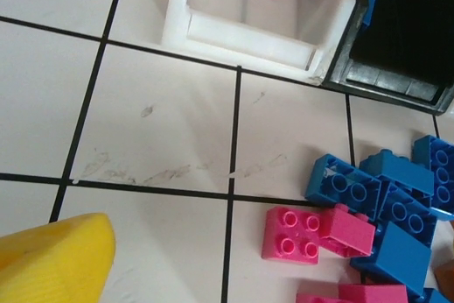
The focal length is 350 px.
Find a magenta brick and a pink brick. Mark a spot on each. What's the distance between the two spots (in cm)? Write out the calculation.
Magenta brick: at (380, 299), depth ≈ 20.9 cm
Pink brick: at (290, 229), depth ≈ 21.8 cm
Offset in the image plane ≈ 6.7 cm
Depth offset = 21.8 - 20.9 = 0.9 cm
Total distance = √(offset in the image plane² + depth offset²) = √(6.7² + 0.9²) = 6.8 cm
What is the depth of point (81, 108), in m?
0.22
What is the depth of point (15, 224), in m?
0.18
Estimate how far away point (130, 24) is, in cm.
25.5
